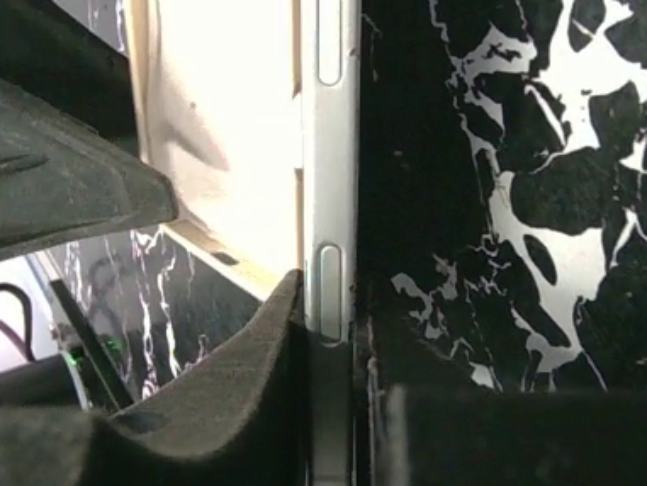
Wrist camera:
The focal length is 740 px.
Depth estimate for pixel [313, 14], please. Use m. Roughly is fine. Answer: 0.10 metres
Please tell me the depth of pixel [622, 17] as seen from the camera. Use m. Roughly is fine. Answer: 0.10 metres
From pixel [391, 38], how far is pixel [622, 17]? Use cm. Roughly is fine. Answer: 6 centimetres
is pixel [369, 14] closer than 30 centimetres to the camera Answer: yes
